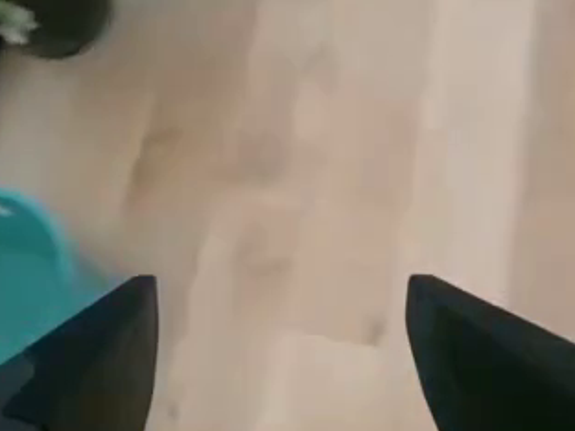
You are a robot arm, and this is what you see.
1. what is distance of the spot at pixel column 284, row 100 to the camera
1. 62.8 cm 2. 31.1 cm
2
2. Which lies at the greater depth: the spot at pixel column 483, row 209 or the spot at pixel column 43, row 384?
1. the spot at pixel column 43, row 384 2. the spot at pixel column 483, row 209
2
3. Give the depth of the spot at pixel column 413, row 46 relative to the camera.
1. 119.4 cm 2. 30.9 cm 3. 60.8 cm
2
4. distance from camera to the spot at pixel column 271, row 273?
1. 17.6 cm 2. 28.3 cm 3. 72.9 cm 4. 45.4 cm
2
